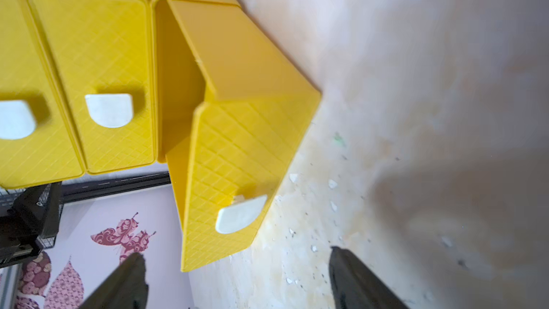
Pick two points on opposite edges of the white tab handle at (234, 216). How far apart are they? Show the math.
Actual span ≈ 3.8 cm
Edge pixels: (218, 232), (255, 197)
Span in pixels = √((255 - 218)² + (232 - 197)²) = 51 px
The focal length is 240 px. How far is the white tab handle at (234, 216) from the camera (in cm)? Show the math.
Distance from the camera = focal length · actual span / span in pixels = 240 · 3.8 / 51 = 17.9 cm
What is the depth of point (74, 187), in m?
0.837
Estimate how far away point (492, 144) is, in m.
0.071
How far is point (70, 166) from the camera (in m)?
0.254
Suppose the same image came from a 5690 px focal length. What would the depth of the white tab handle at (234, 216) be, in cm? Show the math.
Distance from the camera = focal length · actual span / span in pixels = 5690 · 3.8 / 51 = 424.0 cm
